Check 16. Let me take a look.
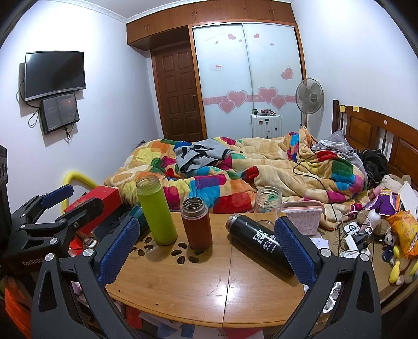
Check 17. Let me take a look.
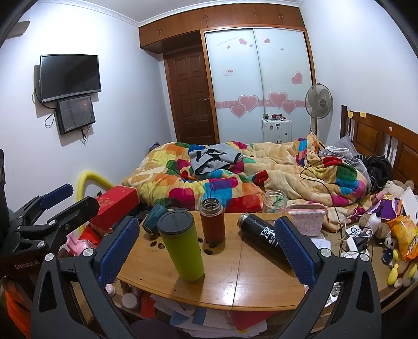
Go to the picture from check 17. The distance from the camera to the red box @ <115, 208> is 65.1 centimetres.
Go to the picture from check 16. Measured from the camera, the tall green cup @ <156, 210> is 34.0 centimetres away.
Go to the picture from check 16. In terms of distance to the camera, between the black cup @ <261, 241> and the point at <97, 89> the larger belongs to the point at <97, 89>.
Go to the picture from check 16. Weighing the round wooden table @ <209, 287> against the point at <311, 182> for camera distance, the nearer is the round wooden table @ <209, 287>.
